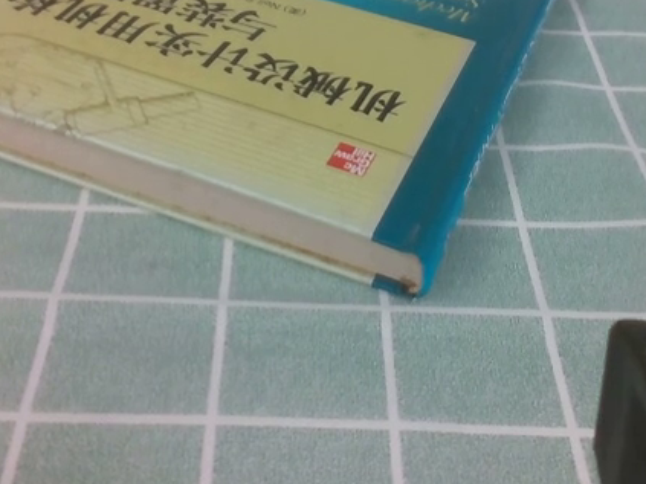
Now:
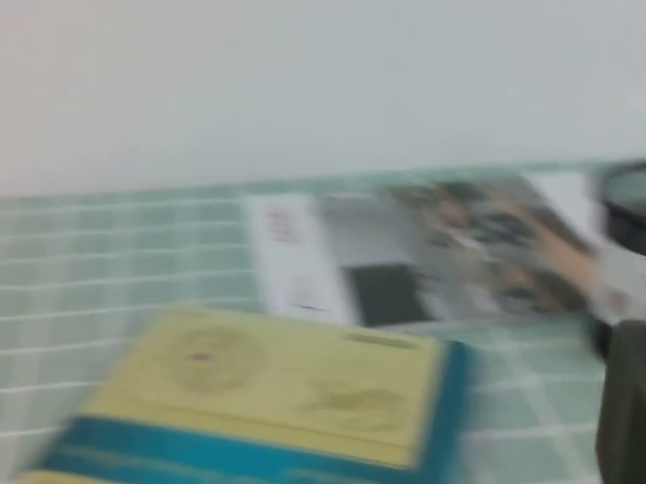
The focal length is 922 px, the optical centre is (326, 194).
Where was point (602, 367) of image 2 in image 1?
out of view
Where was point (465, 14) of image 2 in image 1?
out of view
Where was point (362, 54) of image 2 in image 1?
out of view
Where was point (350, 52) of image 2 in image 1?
out of view
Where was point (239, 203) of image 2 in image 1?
out of view
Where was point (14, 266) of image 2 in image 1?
out of view
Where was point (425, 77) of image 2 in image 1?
out of view
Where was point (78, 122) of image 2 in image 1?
out of view
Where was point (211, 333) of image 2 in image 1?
out of view
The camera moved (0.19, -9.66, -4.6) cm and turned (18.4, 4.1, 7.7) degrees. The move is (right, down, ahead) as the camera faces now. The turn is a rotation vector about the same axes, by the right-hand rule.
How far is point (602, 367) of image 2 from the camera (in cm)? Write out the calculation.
In image 1: out of view, so can't triangulate
Depth ≈ 54.7 cm
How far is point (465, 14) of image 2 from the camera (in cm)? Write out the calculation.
In image 1: out of view, so can't triangulate
Depth ≈ 76.8 cm
